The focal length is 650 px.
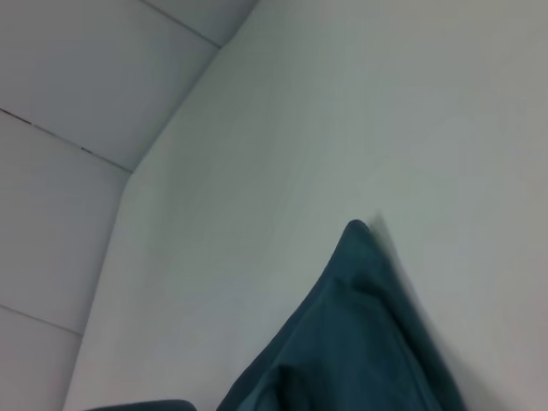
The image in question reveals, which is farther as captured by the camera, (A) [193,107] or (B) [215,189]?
(A) [193,107]

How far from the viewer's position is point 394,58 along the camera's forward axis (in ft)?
1.783

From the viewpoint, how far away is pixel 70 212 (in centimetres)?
124.0

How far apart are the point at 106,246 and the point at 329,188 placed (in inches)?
31.72

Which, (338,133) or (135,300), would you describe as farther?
(135,300)

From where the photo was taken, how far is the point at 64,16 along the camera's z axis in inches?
42.94

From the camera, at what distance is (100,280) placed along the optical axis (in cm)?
119.1

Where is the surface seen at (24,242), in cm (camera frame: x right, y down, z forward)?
(-44.5, 6.6, 115.1)

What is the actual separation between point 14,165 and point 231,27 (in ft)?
1.599

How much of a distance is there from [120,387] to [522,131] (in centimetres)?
60.7

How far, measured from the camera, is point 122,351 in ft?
2.843

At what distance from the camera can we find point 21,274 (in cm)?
111.8

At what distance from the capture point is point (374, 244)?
432 mm

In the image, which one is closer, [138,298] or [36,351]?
[138,298]

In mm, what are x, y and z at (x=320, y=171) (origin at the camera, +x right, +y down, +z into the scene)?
(41, -30, 572)

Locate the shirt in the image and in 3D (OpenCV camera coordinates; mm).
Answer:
(360, 377), at (47, 95, 359)

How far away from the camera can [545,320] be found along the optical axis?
11.76 inches

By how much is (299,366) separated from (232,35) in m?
0.805
